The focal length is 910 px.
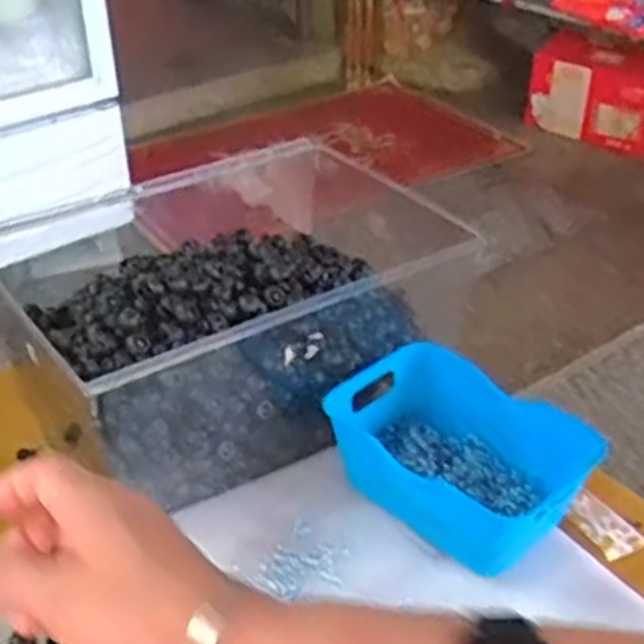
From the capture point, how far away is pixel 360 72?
9.459 feet

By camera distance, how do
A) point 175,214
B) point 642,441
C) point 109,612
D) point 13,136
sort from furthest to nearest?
point 175,214 > point 13,136 > point 642,441 > point 109,612

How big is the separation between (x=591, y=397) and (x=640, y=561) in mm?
964

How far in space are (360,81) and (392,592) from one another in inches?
99.41

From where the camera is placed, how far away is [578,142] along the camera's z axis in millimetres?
2356

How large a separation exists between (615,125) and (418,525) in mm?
2013

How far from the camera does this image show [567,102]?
243.6 cm

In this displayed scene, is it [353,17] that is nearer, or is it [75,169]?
[75,169]

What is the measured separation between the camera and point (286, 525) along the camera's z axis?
1.884 feet

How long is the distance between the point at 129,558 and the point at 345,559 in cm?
25.6

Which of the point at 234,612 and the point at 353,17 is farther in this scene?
the point at 353,17

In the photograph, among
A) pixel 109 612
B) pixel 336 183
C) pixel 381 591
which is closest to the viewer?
pixel 109 612

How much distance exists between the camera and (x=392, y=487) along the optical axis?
55.6cm

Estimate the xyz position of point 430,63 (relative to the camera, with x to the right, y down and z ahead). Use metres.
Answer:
(0.331, -0.792, 2.856)

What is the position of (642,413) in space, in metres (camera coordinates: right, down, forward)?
(0.506, 0.146, 1.480)

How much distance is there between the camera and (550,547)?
56.1cm

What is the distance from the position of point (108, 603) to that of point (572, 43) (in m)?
2.347

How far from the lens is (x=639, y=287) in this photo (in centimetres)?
179.2

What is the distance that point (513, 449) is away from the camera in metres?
0.603

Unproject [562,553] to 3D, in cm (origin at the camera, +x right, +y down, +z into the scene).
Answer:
(14.5, 14.0, 56.0)

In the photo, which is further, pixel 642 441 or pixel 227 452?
pixel 642 441

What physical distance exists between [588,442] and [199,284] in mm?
265

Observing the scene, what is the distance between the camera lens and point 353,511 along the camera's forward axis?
58.1 centimetres
